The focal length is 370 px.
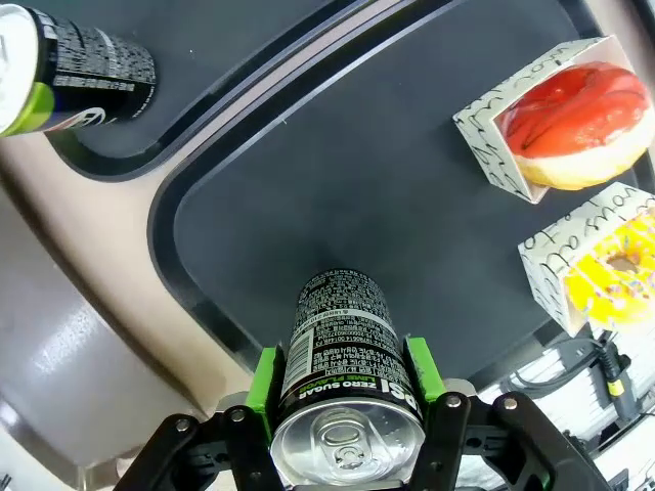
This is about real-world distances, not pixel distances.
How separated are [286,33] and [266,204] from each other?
0.344 feet

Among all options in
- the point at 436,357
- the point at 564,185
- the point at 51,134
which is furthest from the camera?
the point at 436,357

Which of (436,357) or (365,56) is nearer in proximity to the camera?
(365,56)

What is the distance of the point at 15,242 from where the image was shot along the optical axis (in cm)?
22.1

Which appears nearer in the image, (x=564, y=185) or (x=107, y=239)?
(x=564, y=185)

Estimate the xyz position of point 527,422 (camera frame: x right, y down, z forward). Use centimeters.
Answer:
(5.4, 4.7, 8.3)

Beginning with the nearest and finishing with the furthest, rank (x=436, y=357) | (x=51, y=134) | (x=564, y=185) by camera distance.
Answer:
(x=564, y=185)
(x=51, y=134)
(x=436, y=357)

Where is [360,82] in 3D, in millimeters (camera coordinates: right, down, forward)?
(20, -99, 202)

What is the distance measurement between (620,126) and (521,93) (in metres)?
0.059

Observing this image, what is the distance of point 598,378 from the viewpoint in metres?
0.487

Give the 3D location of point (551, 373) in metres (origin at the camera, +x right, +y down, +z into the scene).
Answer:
(0.345, 0.190, 0.478)

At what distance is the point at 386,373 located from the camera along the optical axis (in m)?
0.117

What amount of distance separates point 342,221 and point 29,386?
357mm

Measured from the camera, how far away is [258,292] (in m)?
0.247

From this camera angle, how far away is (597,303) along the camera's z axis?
0.183 m

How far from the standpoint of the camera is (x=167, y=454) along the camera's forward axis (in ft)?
0.264

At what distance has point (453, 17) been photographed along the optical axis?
18.7 cm

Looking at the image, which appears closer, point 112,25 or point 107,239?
point 112,25

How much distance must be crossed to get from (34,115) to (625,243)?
1.046ft

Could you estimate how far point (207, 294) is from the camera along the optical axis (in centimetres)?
24.5

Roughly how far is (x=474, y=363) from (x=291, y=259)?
0.563 feet

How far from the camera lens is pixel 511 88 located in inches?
7.17

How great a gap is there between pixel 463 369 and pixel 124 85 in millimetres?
305
